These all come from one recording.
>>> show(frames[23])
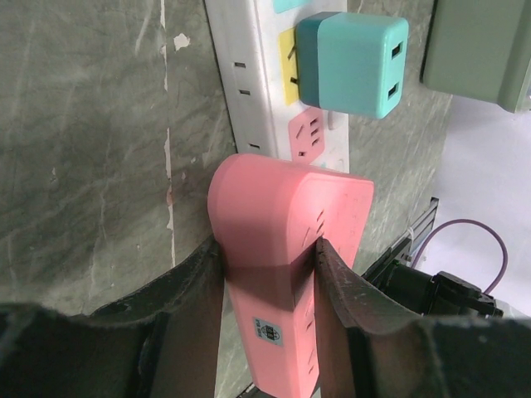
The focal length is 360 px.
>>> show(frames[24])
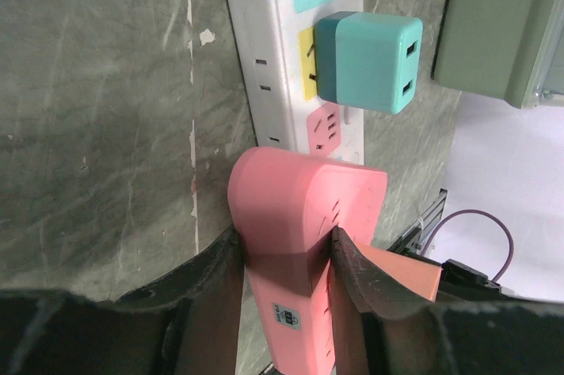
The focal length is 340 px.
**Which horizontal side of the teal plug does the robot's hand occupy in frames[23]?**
Left.

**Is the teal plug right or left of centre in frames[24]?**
Right.

